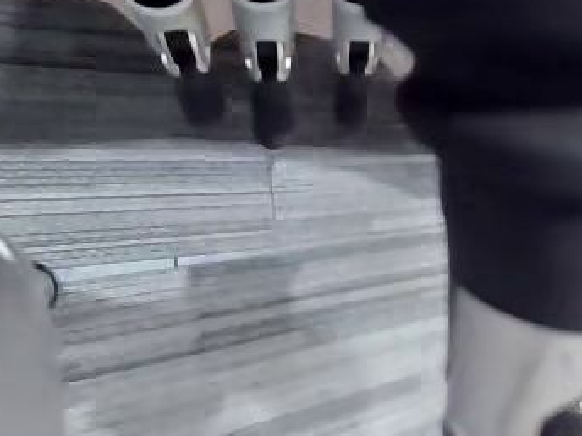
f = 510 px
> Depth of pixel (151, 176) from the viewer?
The camera is 566 millimetres from pixel (151, 176).
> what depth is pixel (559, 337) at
I'd say 68 millimetres.
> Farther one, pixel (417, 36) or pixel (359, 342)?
I'd go with pixel (359, 342).
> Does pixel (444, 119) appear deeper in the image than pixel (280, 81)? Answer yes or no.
no
